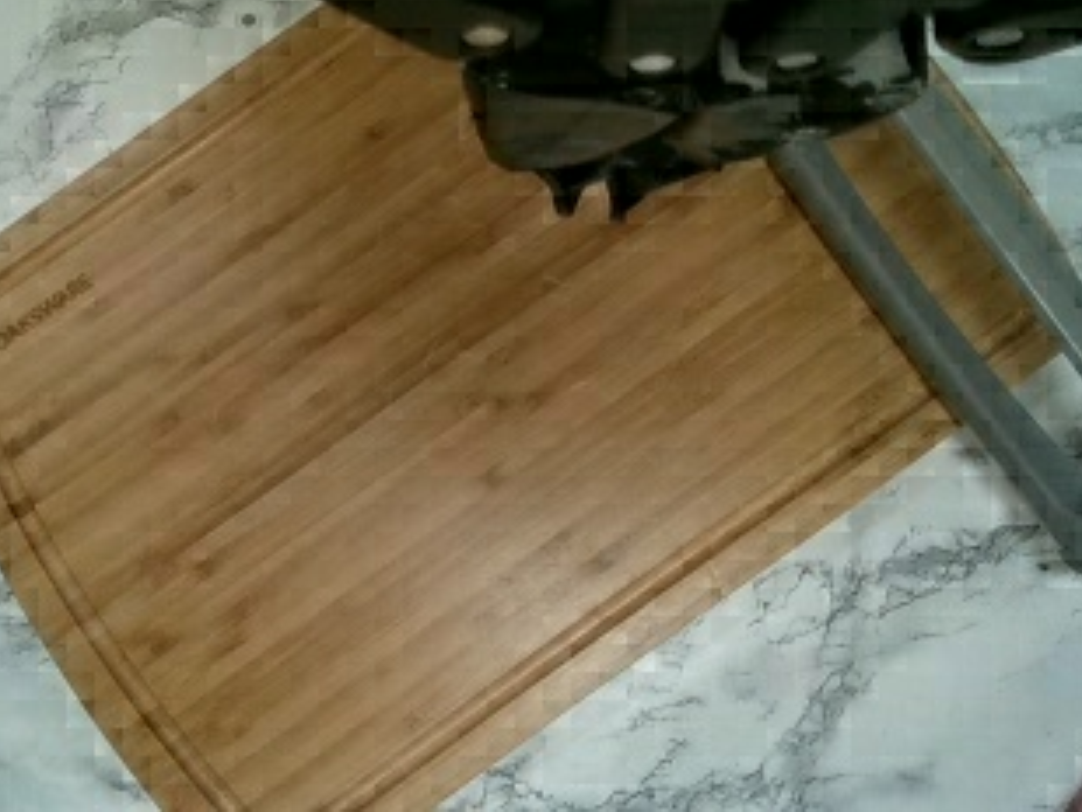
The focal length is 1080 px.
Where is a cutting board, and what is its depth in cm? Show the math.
Pixel: (418, 446)
Edges: (47, 642), (686, 182)
Apparent size = √((686 − 47)² + (642 − 182)²) = 787 px
Real size ≈ 32.0 cm
Distance from the camera = focal length × real size / apparent size = 1080 × 32.0 / 787 = 43.9 cm
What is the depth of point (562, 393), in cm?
43.2
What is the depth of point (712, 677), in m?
0.43
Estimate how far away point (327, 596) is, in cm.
43.1
